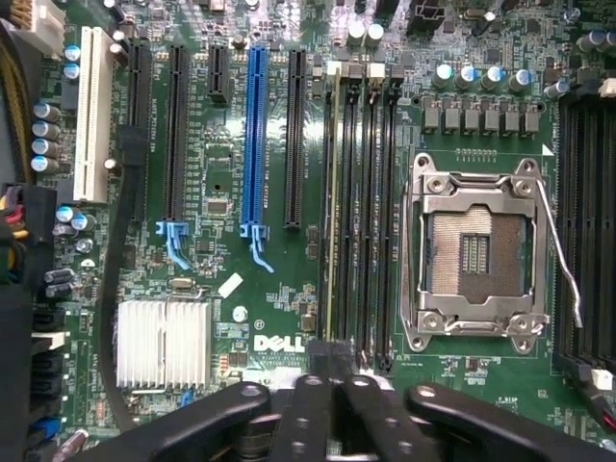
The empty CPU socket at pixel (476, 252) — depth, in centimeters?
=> 20 cm.
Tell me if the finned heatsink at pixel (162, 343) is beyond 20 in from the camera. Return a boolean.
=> False
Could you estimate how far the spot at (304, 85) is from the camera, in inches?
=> 8 in.
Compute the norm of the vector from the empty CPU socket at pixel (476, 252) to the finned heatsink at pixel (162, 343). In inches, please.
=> 7 in.
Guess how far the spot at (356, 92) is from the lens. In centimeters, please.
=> 19 cm.
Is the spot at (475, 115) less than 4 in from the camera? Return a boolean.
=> False
